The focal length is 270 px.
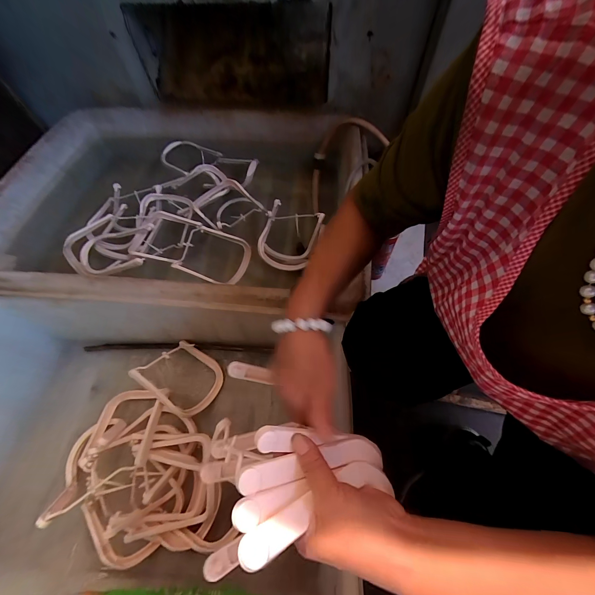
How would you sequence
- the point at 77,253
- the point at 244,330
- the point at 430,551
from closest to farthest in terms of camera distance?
the point at 430,551 → the point at 244,330 → the point at 77,253

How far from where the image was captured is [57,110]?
3.417 ft

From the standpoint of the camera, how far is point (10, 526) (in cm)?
61.4

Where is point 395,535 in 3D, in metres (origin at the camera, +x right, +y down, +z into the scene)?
(0.078, 0.189, 0.211)

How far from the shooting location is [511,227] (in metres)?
0.195

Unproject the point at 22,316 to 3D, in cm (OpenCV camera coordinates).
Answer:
(-69.9, 4.9, 67.7)

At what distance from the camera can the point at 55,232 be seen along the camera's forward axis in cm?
90.3

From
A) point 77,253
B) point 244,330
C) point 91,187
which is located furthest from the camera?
point 91,187

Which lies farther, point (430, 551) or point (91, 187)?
point (91, 187)

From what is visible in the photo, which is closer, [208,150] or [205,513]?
[205,513]

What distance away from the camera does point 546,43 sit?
0.137 metres

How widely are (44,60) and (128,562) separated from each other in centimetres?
150.0

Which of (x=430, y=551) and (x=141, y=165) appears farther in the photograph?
(x=141, y=165)

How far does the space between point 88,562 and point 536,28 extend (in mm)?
990

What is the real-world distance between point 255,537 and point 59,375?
829 mm

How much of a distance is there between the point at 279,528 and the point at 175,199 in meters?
0.982

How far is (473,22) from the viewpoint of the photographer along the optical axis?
859 mm

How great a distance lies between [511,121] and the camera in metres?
0.160

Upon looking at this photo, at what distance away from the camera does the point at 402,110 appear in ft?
3.988

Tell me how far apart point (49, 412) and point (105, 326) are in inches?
10.37

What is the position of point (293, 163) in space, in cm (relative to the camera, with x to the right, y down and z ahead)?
(-1.5, -58.5, 115.7)

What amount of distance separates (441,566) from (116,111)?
61.42 inches

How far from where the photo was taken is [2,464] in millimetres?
635
